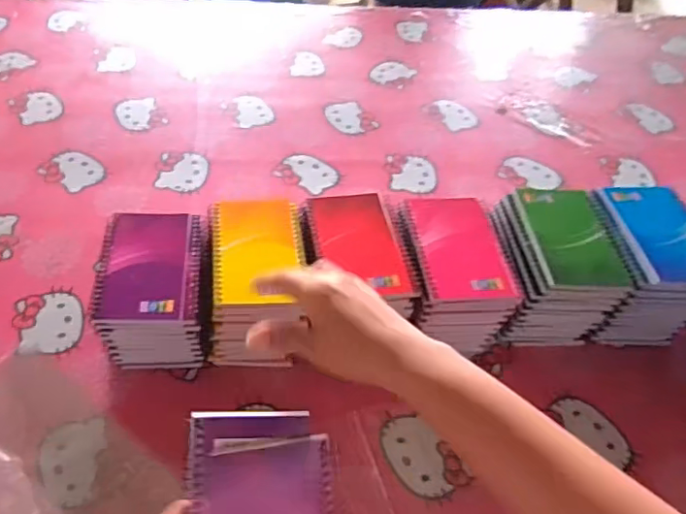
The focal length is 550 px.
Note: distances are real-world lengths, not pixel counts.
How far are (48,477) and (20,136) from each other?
488 millimetres

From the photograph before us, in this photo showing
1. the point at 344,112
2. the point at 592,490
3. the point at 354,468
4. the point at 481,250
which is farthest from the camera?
the point at 344,112

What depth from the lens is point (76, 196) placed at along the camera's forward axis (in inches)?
26.12

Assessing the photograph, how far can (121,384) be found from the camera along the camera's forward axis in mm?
516

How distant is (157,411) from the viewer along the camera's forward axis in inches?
20.07

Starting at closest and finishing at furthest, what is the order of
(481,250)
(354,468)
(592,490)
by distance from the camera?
(592,490) < (354,468) < (481,250)

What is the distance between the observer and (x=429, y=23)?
1.07 meters

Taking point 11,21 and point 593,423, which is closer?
point 593,423

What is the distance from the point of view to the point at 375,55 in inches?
38.38

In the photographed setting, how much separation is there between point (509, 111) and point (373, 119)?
8.76 inches

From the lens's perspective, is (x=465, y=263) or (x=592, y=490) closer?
(x=592, y=490)

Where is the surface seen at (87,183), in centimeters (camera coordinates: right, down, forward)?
(-33.5, -9.7, 67.7)

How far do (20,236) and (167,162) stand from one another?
0.708 feet

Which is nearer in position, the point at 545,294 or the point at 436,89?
the point at 545,294

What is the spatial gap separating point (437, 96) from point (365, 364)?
25.38 inches

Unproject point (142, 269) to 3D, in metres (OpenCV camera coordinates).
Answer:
(-0.192, 0.011, 0.499)

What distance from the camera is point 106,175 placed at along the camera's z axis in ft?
2.28

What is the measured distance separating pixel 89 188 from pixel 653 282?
0.64 meters

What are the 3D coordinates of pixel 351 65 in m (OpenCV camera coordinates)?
(0.010, -0.327, 0.947)

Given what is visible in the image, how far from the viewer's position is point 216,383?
541 mm

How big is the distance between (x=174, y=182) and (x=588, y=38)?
0.86m

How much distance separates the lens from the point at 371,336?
36.8 cm

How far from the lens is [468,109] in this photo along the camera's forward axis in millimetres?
903
